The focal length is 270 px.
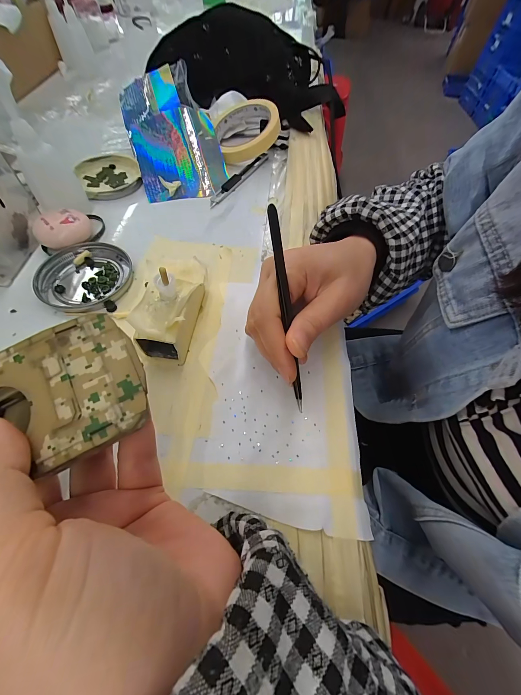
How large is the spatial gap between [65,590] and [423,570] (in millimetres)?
363

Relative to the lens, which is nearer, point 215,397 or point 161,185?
point 215,397

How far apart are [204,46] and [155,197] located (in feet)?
1.05

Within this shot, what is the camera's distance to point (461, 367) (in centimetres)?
21.3

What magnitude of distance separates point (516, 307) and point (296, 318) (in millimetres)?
116

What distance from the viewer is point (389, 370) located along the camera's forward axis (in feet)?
1.13

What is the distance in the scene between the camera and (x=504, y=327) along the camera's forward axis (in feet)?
0.60

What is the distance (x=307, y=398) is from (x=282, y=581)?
0.13 meters

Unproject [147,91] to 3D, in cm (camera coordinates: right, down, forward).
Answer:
(-14.3, -32.4, 34.5)

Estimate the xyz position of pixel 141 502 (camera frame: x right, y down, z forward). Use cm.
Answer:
(-5.2, 6.8, 11.9)

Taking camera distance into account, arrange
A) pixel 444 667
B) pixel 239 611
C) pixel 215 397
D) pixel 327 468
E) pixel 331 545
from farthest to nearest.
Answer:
1. pixel 444 667
2. pixel 215 397
3. pixel 327 468
4. pixel 331 545
5. pixel 239 611

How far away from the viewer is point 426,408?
9.38 inches

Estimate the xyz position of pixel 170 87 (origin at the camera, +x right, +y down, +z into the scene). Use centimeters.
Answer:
(-10.9, -31.5, 33.0)

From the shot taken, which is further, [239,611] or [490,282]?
[490,282]

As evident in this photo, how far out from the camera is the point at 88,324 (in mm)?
108

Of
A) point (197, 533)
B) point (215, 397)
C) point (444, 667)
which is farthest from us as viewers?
point (444, 667)

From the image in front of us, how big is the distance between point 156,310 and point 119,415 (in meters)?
0.11

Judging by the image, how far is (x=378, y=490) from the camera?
0.30m

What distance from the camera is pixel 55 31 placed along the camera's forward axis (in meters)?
0.50

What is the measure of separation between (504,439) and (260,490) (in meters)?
0.16

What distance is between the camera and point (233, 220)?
0.31m

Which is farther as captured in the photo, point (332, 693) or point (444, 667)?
point (444, 667)

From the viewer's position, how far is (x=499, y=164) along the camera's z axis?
0.21 meters
